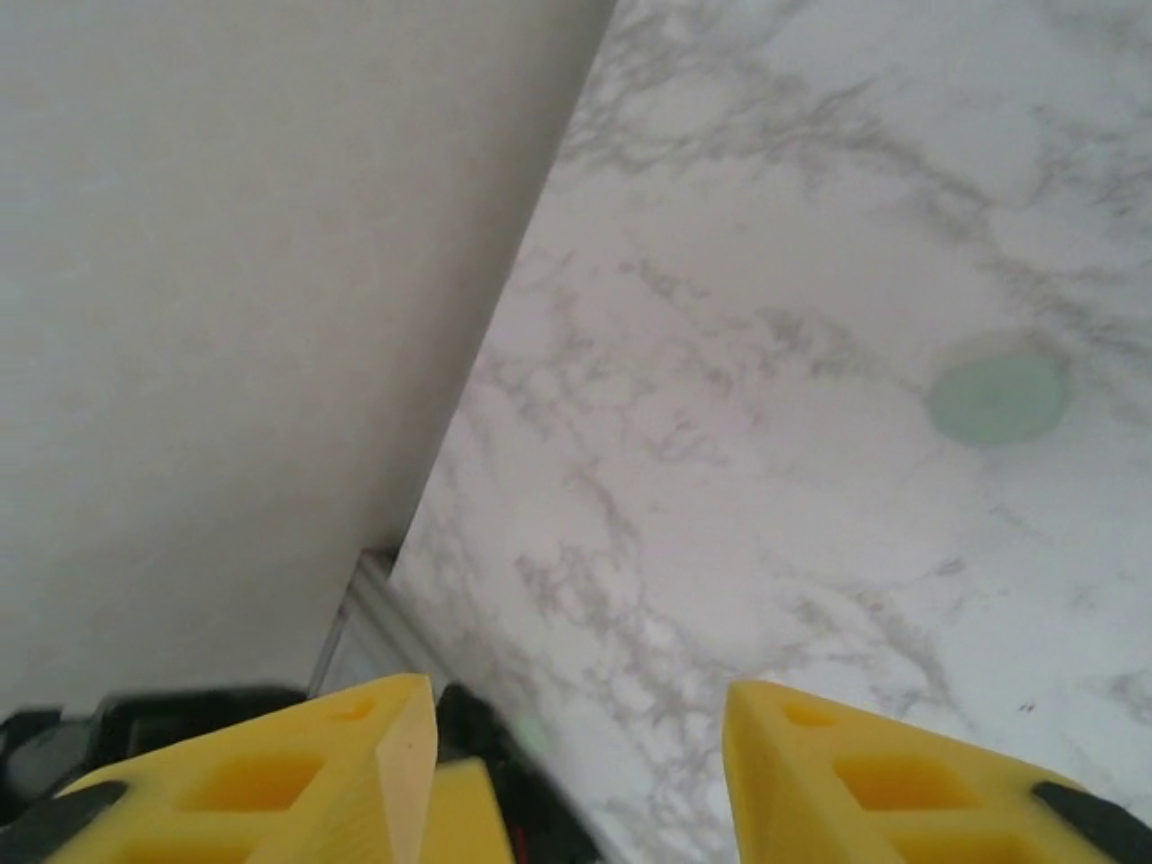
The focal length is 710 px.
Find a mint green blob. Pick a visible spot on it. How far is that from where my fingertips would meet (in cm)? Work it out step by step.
Where the fingertips would meet: pixel (579, 707), depth ≈ 9.3 cm
Mint green blob: pixel (999, 396), depth ≈ 36.7 cm
Forward = object depth − fingertip depth = 36.7 − 9.3 = 27.4 cm
Right of the fingertips ≈ 22.0 cm
Down from the fingertips ≈ -5.7 cm
Total distance = √(forward² + right² + down²) = √(27.4² + 22.0² + (-5.7)²) = 35.6 cm
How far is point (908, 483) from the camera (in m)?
0.39
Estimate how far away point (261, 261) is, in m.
0.60
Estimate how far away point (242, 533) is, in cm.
67.6
